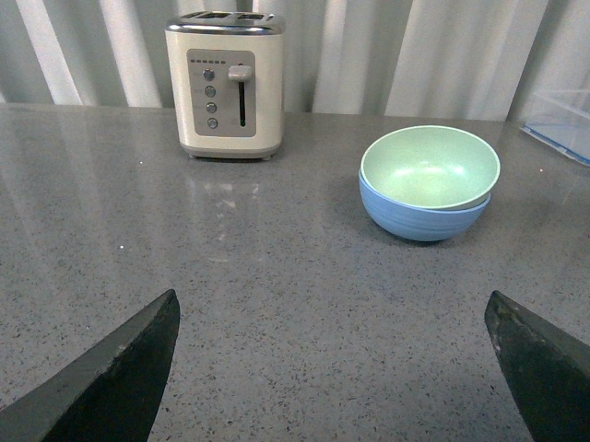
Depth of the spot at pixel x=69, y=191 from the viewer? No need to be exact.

Close to 18 inches.

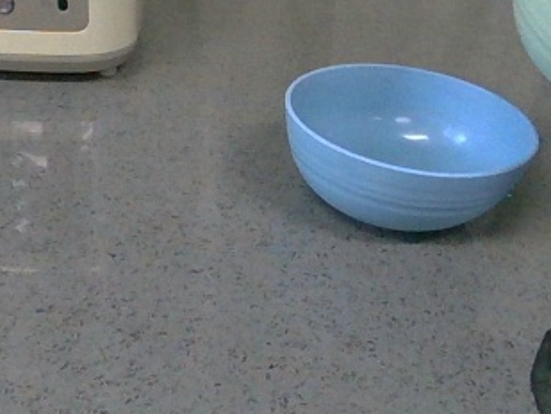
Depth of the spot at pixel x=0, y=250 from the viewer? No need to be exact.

Close to 14 inches.

